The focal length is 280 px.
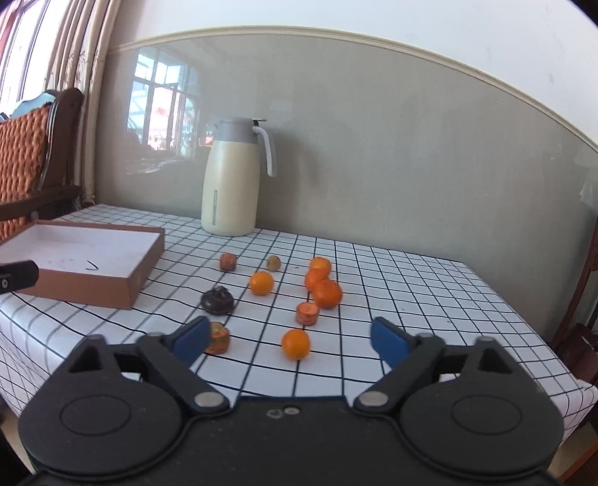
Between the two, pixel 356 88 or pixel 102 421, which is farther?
pixel 356 88

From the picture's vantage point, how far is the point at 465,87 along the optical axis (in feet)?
1.837

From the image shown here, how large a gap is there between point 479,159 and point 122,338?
87.3 cm

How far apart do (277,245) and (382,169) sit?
0.334 meters

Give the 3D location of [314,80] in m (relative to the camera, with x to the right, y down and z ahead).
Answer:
(0.056, -0.445, 0.617)

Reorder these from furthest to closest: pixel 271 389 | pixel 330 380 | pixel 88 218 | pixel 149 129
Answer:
pixel 149 129, pixel 88 218, pixel 330 380, pixel 271 389

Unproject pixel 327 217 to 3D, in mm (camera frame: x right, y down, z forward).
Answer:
(91, -96, 724)

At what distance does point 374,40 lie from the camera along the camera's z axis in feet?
1.822

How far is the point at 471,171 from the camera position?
63.4 centimetres

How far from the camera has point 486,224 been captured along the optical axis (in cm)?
67.1

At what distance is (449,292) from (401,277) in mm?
107

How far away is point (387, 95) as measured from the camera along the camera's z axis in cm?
60.5

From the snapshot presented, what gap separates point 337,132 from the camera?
65.4cm

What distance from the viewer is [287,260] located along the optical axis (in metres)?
0.541

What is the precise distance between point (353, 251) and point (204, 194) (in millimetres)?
372

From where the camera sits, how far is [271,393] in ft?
0.764

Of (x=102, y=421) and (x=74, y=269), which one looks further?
(x=74, y=269)

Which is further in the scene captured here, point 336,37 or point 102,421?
point 336,37

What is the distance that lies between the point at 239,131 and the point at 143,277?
370 mm

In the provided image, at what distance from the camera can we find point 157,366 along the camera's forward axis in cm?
6.7

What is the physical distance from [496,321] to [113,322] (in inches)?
23.27

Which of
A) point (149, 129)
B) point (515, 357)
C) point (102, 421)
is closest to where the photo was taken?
point (102, 421)

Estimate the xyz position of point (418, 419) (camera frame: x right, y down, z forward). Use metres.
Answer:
(0.027, 0.035, 0.048)
